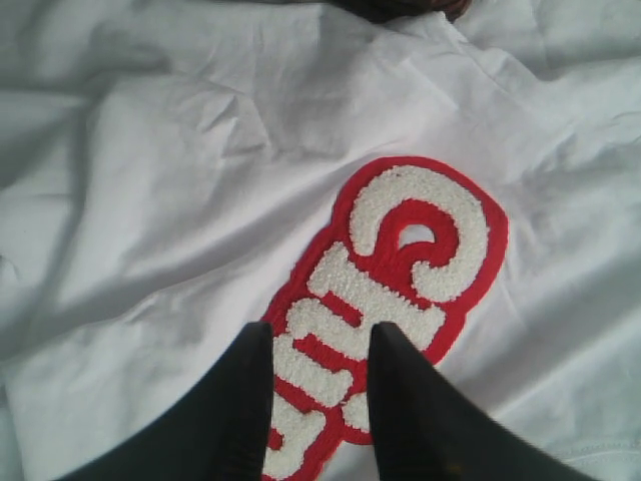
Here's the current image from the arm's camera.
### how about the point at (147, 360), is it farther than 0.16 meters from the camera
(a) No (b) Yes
(b)

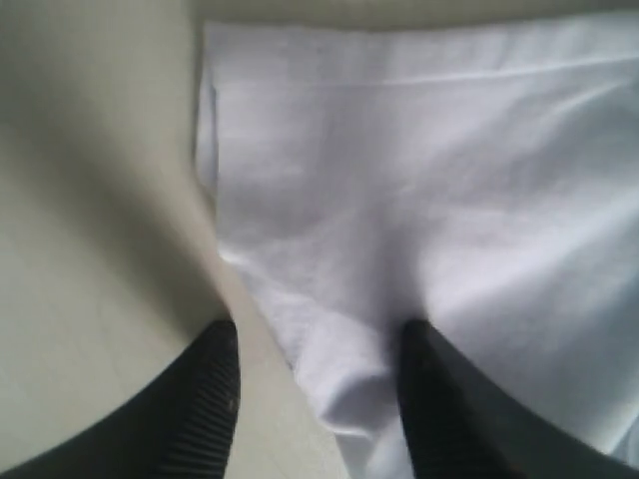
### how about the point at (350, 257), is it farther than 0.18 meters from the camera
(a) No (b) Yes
(a)

